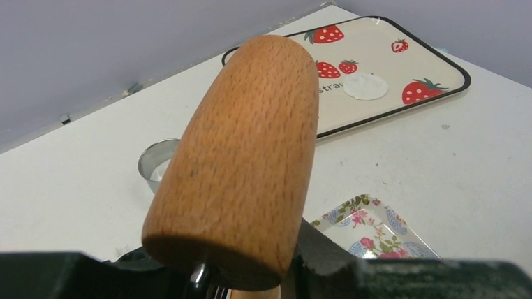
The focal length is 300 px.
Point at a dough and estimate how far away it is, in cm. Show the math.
Location: (364, 85)
Opposite edges: (343, 84), (388, 88)
Apparent span = sqrt((388 - 343)^2 + (88 - 84)^2) = 45 px
Real span ≈ 7.2 cm
Distance from the camera = focal length * real span / apparent span = 300 * 7.2 / 45 = 48.0 cm
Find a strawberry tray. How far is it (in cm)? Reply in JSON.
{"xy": [380, 67], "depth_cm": 52.2}
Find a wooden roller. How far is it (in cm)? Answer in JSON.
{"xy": [224, 218], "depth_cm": 6.3}
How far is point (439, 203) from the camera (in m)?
0.35
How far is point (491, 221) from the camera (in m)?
0.33
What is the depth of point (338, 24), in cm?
60.3
